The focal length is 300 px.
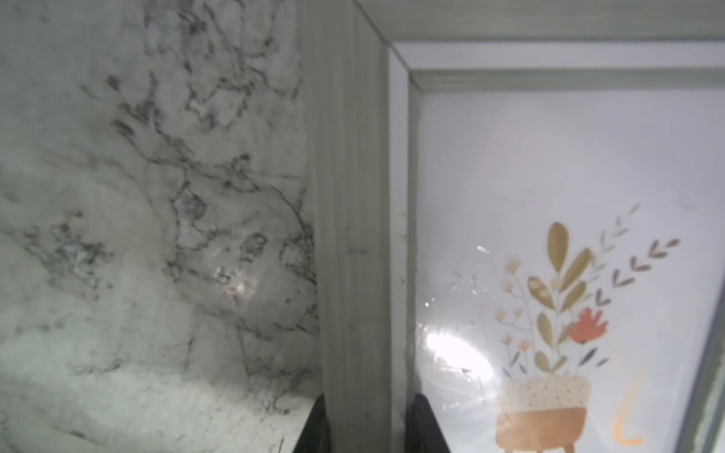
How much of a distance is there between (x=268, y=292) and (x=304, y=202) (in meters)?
0.03

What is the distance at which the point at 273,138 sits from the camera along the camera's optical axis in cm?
7.5

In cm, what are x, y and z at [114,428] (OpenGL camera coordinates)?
(-7.9, -6.0, -9.3)

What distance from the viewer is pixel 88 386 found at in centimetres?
8.9

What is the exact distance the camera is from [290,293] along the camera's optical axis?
0.276ft

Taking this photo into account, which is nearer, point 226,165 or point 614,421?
point 226,165

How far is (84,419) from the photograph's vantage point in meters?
0.09

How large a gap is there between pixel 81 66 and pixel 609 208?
134 millimetres

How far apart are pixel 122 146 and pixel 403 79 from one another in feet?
0.23

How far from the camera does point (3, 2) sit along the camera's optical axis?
0.07m

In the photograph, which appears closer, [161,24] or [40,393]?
[161,24]

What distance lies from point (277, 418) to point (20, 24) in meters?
0.11

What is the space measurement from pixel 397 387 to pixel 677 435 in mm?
103

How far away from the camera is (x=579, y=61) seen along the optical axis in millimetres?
72

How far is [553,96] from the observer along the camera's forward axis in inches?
3.04

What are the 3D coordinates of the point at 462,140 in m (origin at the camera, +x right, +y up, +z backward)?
(0.026, 0.020, -0.078)

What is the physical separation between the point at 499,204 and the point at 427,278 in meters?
0.03

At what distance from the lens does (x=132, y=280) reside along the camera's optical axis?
8.2cm

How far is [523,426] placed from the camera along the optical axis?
0.311 feet

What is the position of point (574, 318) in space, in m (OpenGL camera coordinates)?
(0.062, -0.025, -0.089)
